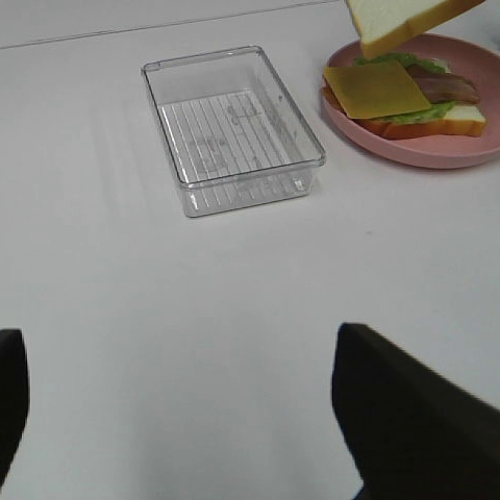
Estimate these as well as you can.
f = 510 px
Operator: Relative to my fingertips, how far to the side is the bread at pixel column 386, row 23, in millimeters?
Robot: Right: 178 millimetres.
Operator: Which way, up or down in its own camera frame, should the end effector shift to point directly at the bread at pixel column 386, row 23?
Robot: Up.
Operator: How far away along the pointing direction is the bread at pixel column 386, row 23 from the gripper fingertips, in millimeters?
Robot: Roughly 358 millimetres.
